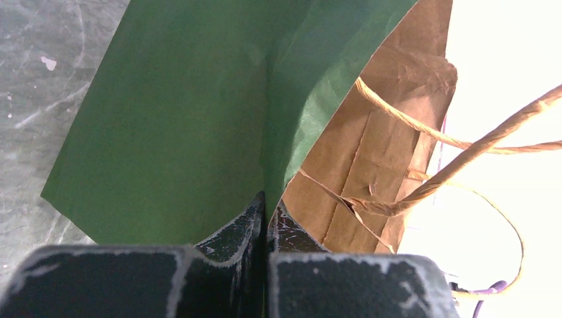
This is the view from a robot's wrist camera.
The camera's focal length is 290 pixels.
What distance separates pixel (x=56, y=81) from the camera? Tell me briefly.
It's about 11.0 inches away.

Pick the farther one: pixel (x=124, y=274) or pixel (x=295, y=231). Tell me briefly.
It's pixel (x=295, y=231).

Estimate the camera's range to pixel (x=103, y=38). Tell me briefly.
Close to 12.4 inches.

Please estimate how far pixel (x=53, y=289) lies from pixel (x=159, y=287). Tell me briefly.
That's roughly 0.5 inches.

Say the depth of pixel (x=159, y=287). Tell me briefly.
1.2 inches or so.

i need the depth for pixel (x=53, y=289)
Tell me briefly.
Somewhere near 1.2 inches.

